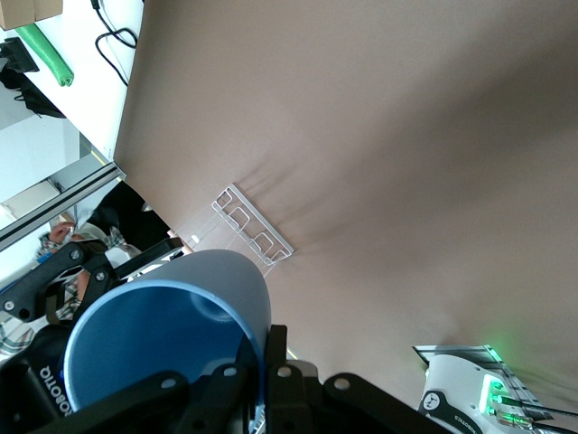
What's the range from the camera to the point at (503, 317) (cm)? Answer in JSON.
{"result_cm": 63.5}
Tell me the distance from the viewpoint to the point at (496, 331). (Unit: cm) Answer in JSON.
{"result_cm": 66.7}
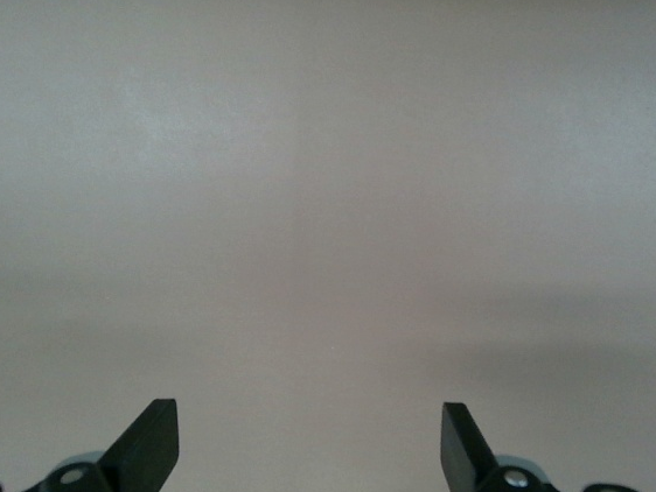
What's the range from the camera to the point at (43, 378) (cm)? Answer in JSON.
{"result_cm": 57.8}
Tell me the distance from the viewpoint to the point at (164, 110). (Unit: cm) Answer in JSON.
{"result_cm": 52.1}
